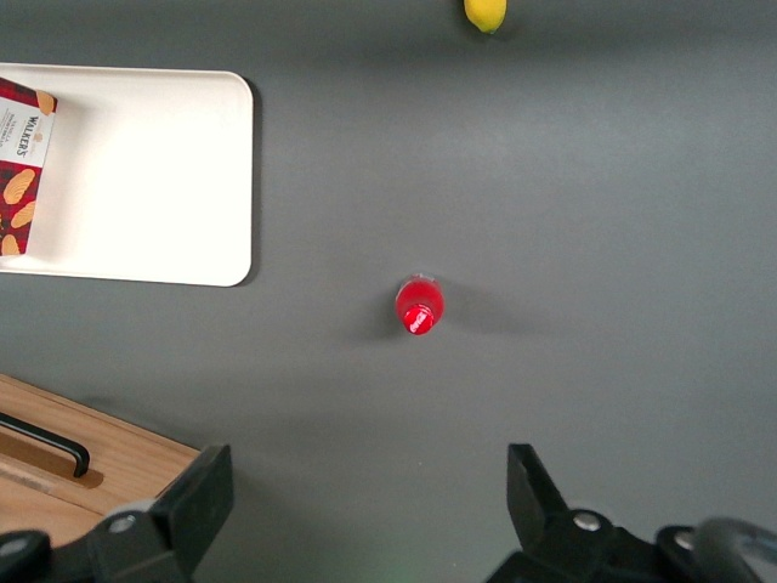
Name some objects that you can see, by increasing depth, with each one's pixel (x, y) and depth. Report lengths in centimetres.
red bottle: [419, 303]; 47.5 cm
red snack box: [27, 115]; 55.9 cm
wooden drawer box: [129, 463]; 57.6 cm
white tray: [147, 174]; 59.3 cm

